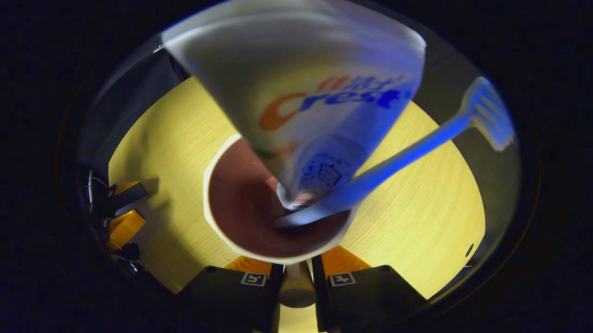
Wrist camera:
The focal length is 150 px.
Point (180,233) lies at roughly 16 centimetres from the camera.
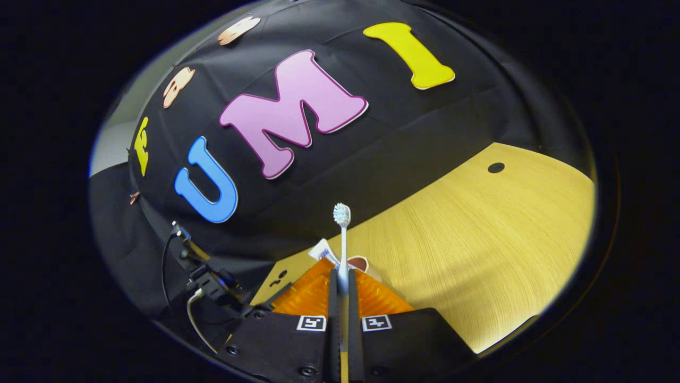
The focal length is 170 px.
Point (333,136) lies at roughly 42 centimetres from the camera.
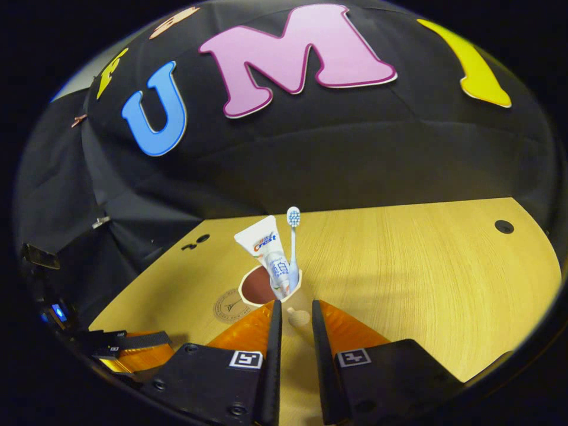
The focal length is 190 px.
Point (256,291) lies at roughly 21 centimetres from the camera.
